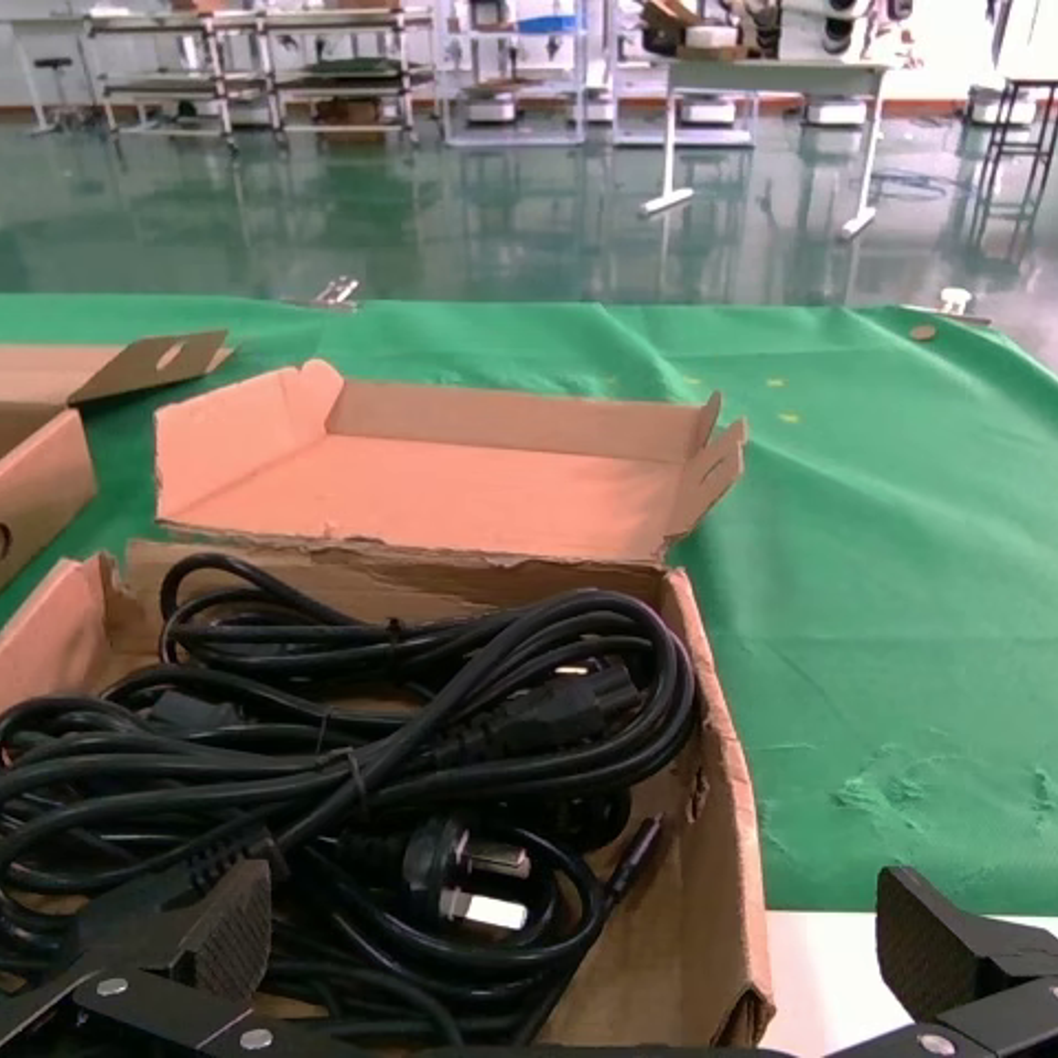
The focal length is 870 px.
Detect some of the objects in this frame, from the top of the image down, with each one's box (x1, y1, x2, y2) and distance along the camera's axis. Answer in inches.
- metal shelf rack: [434, 0, 586, 148]; 186.8 in
- metal shelf rack: [602, 0, 758, 148]; 178.8 in
- metal shelf rack: [260, 7, 432, 143]; 178.0 in
- metal shelf rack: [86, 11, 280, 150]; 187.9 in
- black stool: [33, 57, 75, 130]; 204.9 in
- white table: [641, 60, 888, 238]; 112.0 in
- brown cardboard box: [317, 99, 388, 143]; 187.6 in

